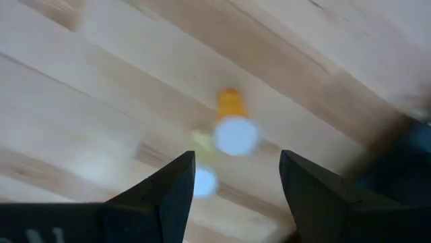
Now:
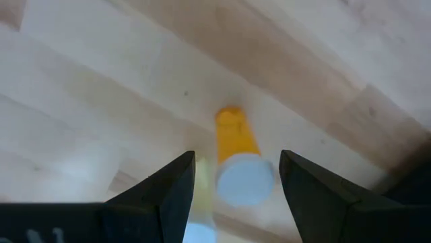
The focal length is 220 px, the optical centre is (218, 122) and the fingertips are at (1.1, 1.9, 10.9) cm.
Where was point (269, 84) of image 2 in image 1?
[260, 71]
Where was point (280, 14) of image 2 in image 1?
[265, 15]
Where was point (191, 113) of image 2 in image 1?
[198, 94]
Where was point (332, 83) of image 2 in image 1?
[310, 69]
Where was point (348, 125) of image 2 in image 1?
[327, 104]
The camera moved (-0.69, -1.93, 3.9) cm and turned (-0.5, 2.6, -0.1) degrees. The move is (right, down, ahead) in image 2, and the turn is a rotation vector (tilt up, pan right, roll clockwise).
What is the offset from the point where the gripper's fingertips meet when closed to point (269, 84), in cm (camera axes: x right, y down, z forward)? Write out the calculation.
Match in image 1: (260, 71)
Lens distortion: small
Corrected for the turn = (260, 71) rotated by (0.5, -2.6, 0.1) degrees = (250, 69)
Shift in x = 250 − 269 = -19 px
Pixels from centre = 250 − 218 = 32 px
Depth = (focal length × move right − pixels from centre × move ahead) / shift = (220 × (-0.69) − 32 × 3.9) / (-19) = (-151.8 − 124.8) / (-19) = -276.6 / (-19) = 14.6 cm
Right of the camera = (x − centre x) × depth / focal length = (269 − 218) × 14.6 / 220 = 3.4 cm
Down from the camera = (y − centre y) × depth / focal length = (84 − 122) × 14.6 / 220 = -2.5 cm
From the fingertips = (right, down, depth) − fingertips = (3.4, -2.5, 14.6) − (1.1, 1.9, 10.9) = (2.3, -4.4, 3.7) cm
Between the fingers? no
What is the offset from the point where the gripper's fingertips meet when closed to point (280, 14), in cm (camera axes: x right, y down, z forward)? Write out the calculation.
Match in image 1: (265, 15)
Lens distortion: small
Corrected for the turn = (265, 15) rotated by (0.5, -2.6, 0.1) degrees = (255, 14)
Shift in x = 255 − 280 = -25 px
Pixels from centre = 255 − 218 = 37 px
Depth = (focal length × move right − pixels from centre × move ahead) / shift = (220 × (-0.69) − 37 × 3.9) / (-25) = (-151.8 − 144.3) / (-25) = -296.1 / (-25) = 11.8 cm
Right of the camera = (x − centre x) × depth / focal length = (280 − 218) × 11.8 / 220 = 3.3 cm
Down from the camera = (y − centre y) × depth / focal length = (14 − 122) × 11.8 / 220 = -5.8 cm
From the fingertips = (right, down, depth) − fingertips = (3.3, -5.8, 11.8) − (1.1, 1.9, 10.9) = (2.2, -7.7, 0.9) cm
Between the fingers? no
